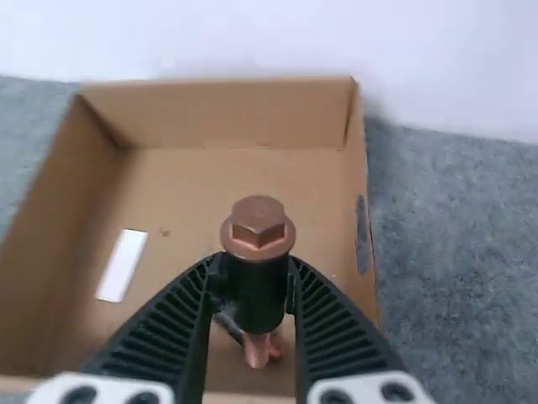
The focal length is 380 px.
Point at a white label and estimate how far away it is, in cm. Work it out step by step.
Position in the image: (118, 273)
Opposite edges: (107, 301), (135, 230)
Span in pixels = sqrt((135 - 107)**2 + (301 - 230)**2) = 76 px
True span ~ 5.1 cm
Distance = focal length * true span / span in pixels = 380 * 5.1 / 76 = 25.5 cm
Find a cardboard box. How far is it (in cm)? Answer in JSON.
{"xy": [157, 157], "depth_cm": 30.7}
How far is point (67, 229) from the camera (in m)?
0.25
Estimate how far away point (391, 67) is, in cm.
26.6
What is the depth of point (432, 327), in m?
0.23
